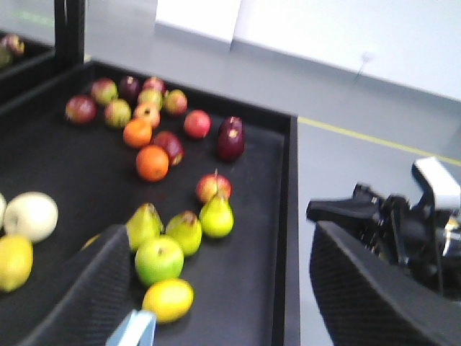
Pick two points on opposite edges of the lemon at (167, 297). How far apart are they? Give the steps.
Real span ≈ 6.7 cm
Opposite edges: (154, 284), (184, 314)
Apparent span = √((184 − 154)² + (314 − 284)²) = 42 px
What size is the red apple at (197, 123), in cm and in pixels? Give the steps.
Real span ≈ 8.7 cm
Opposite edges: (197, 109), (197, 138)
Apparent span = 138 − 109 = 29 px
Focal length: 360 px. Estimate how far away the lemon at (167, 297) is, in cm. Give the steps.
Depth = focal length × real span / apparent span = 360 × 6.7 / 42 = 57.4 cm
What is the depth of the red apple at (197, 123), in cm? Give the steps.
Depth = focal length × real span / apparent span = 360 × 8.7 / 29 = 108.0 cm
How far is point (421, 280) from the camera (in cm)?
43.6
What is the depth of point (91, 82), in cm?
121.8
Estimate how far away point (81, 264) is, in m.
0.089
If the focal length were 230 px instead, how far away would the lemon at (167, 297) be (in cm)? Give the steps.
Depth = focal length × real span / apparent span = 230 × 6.7 / 42 = 36.7 cm
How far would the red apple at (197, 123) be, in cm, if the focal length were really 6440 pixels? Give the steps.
Depth = focal length × real span / apparent span = 6440 × 8.7 / 29 = 1932.0 cm
